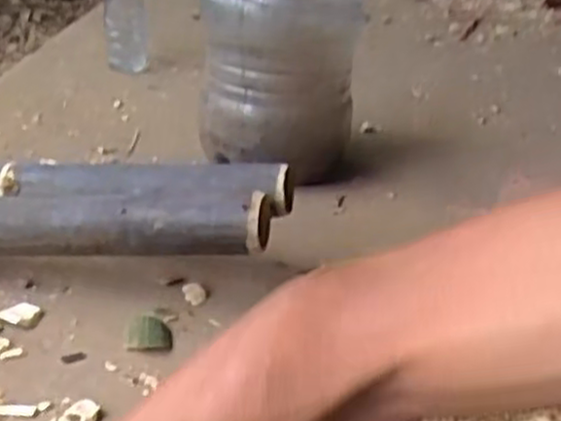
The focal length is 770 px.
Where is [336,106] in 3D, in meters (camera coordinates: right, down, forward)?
(0.079, -0.145, 1.071)

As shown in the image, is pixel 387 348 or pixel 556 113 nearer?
pixel 387 348

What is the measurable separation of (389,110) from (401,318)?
117.6cm

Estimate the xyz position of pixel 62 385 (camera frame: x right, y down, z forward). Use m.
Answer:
(-0.212, 0.170, 0.752)

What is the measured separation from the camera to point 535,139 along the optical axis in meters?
1.333

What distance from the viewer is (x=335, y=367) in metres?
0.253

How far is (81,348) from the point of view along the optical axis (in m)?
0.803

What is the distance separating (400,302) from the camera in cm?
25.7

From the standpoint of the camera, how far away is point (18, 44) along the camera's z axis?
251.4 centimetres

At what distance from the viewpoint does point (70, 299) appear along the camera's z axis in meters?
0.872

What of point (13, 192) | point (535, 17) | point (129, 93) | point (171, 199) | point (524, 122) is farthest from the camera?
point (535, 17)

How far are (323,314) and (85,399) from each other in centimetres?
51.9

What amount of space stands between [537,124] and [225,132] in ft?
1.973

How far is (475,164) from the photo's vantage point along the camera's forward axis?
49.01 inches

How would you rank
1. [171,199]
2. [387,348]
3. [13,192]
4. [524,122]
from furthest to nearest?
1. [524,122]
2. [13,192]
3. [171,199]
4. [387,348]

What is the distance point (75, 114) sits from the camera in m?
1.356

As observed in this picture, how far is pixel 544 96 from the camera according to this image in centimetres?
142.9

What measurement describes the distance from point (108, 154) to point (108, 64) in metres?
0.447

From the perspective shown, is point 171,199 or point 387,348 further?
point 171,199

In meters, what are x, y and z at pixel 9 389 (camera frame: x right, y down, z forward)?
(-0.258, 0.170, 0.733)

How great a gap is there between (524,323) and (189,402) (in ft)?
0.363

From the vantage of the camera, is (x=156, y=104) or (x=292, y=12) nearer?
(x=292, y=12)

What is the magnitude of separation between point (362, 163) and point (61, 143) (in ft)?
1.607
